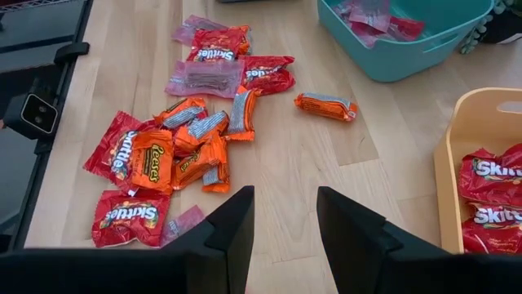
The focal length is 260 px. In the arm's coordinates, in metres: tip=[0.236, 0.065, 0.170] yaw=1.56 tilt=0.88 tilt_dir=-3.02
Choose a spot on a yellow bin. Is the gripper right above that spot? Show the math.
Yellow bin: at (484, 126)
Where the gripper would land: (301, 252)
Error right in the picture ≈ 0.198 m
Error up in the picture ≈ 0.113 m
Picture right, in the arm's axes = (cos(yaw), sin(yaw)) = (cos(1.56), sin(1.56)) = (0.011, 1.000)
Picture up, in the arm's axes = (-sin(yaw), cos(yaw)) = (-1.000, 0.011)
Move = error right × picture right + error up × picture up = 0.198 × (0.011, 1.000) + 0.113 × (-1.000, 0.011) = (-0.111, 0.199) m
Target = tip + move = (0.236, 0.065) + (-0.111, 0.199) = (0.125, 0.264) m
Length of the move = √((-0.111)² + 0.199²) = 0.228 m
Lined up (within 0.02 m)? 0.228 ≥ 0.02, so no
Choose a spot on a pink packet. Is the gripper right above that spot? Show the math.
Pink packet: at (200, 77)
Where the gripper would land: (301, 252)
Error right in the picture ≈ -0.130 m
Error up in the picture ≈ 0.241 m
Picture right, in the arm's axes = (cos(yaw), sin(yaw)) = (cos(1.56), sin(1.56)) = (0.011, 1.000)
Picture up, in the arm's axes = (-sin(yaw), cos(yaw)) = (-1.000, 0.011)
Move = error right × picture right + error up × picture up = -0.130 × (0.011, 1.000) + 0.241 × (-1.000, 0.011) = (-0.242, -0.127) m
Target = tip + move = (0.236, 0.065) + (-0.242, -0.127) = (-0.006, -0.062) m
Length of the move = √((-0.242)² + (-0.127)²) = 0.273 m
Lined up (within 0.02 m)? 0.273 ≥ 0.02, so no
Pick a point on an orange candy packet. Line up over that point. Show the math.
Orange candy packet: at (329, 106)
Where the gripper would land: (301, 252)
Error right in the picture ≈ 0.045 m
Error up in the picture ≈ 0.163 m
Picture right, in the arm's axes = (cos(yaw), sin(yaw)) = (cos(1.56), sin(1.56)) = (0.011, 1.000)
Picture up, in the arm's axes = (-sin(yaw), cos(yaw)) = (-1.000, 0.011)
Move = error right × picture right + error up × picture up = 0.045 × (0.011, 1.000) + 0.163 × (-1.000, 0.011) = (-0.163, 0.047) m
Target = tip + move = (0.236, 0.065) + (-0.163, 0.047) = (0.073, 0.112) m
Length of the move = √((-0.163)² + 0.047²) = 0.170 m
Lined up already (within 0.02 m)? 0.170 ≥ 0.02, so no
